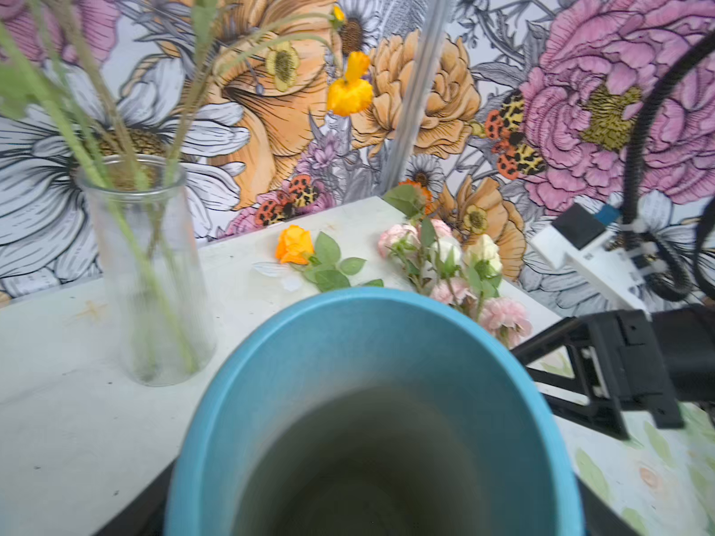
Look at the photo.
Give the depth of the spot at pixel (217, 173) relative to the camera. No need to be exact. Answer: Maybe 47 centimetres.
What's the camera depth reading for the spot at pixel (698, 90)? No need to be exact. Answer: Approximately 40 centimetres.
How much greater is the camera distance to the spot at pixel (264, 177) than to the spot at pixel (552, 232)? No need to be exact. Answer: Close to 30 centimetres.
Check: the spot at pixel (96, 462) nearer than 20 centimetres to camera? Reply YES or NO. Answer: NO
What's the z-distance of the spot at pixel (489, 301) from the camera? No need to be exact. Answer: Maybe 45 centimetres.
